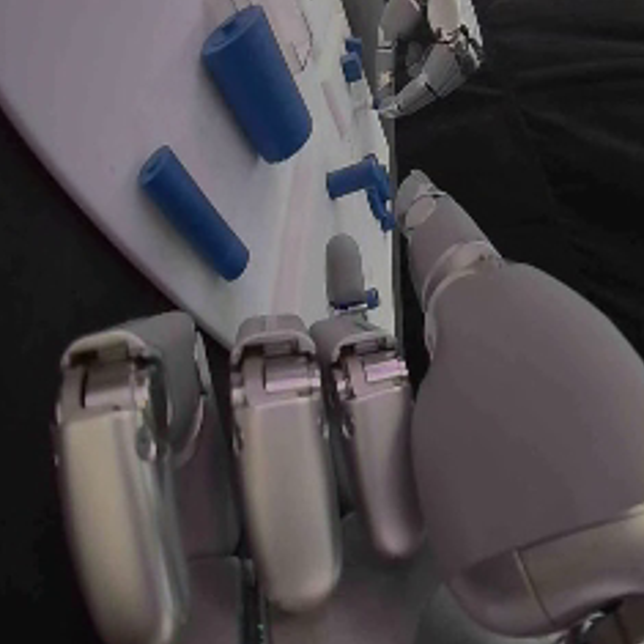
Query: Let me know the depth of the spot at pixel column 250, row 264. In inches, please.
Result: 7.1
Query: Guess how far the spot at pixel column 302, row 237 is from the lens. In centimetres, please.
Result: 21.4
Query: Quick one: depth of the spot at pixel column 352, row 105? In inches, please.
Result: 13.9
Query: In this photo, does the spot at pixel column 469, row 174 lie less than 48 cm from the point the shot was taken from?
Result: no
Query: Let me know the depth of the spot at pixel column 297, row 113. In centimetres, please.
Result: 17.4
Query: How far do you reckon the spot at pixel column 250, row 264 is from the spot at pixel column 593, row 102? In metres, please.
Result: 1.033
